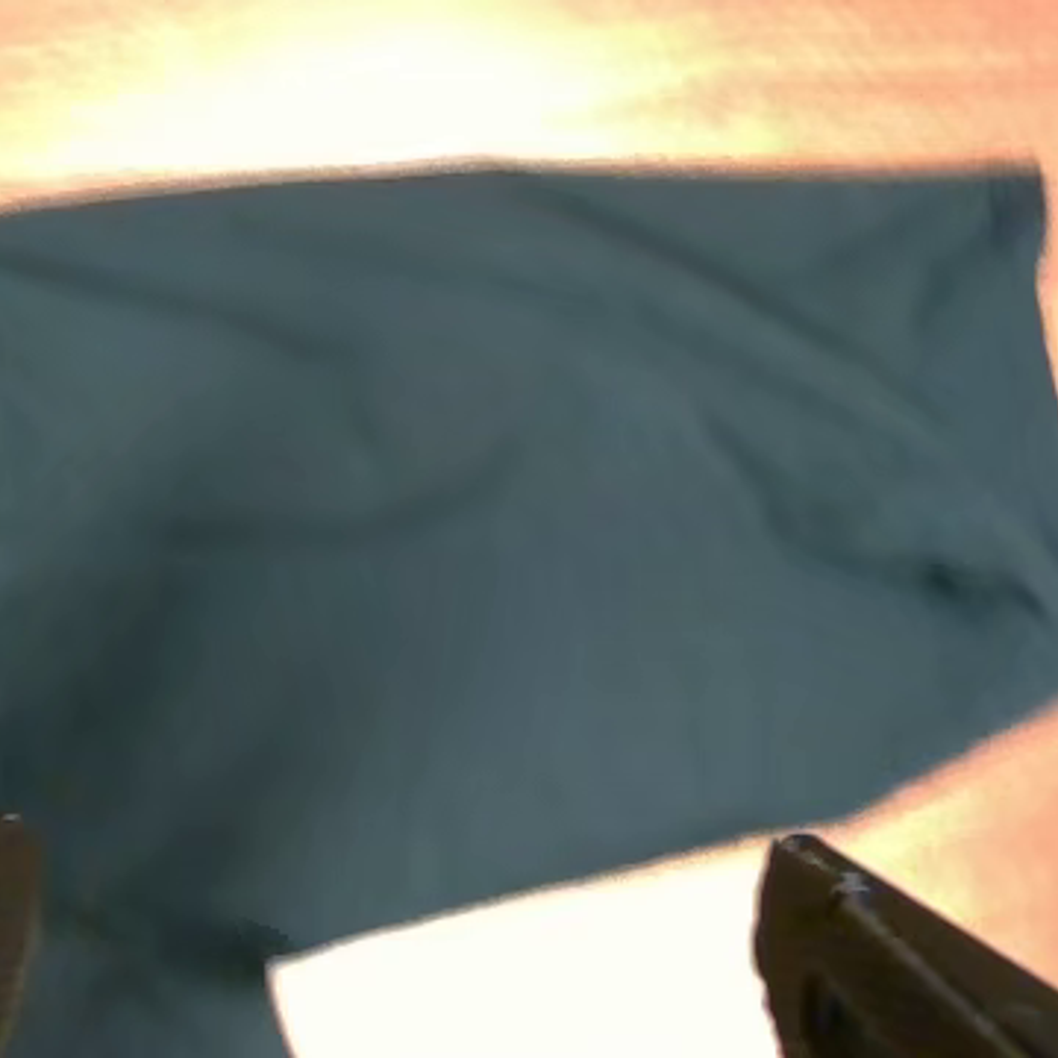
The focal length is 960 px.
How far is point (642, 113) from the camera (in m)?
0.39
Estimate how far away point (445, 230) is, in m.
0.38
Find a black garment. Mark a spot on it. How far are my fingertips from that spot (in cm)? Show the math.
Where the fingertips would meet: pixel (393, 869), depth ≈ 9.5 cm
Black garment: pixel (421, 542), depth ≈ 38.4 cm
Forward = object depth - fingertip depth = 38.4 - 9.5 = 28.9 cm
Right of the fingertips ≈ 0.8 cm
Down from the fingertips ≈ -2.9 cm
Total distance = √(forward² + right² + down²) = √(28.9² + 0.8² + (-2.9)²) = 29.1 cm
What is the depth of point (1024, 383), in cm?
41.8
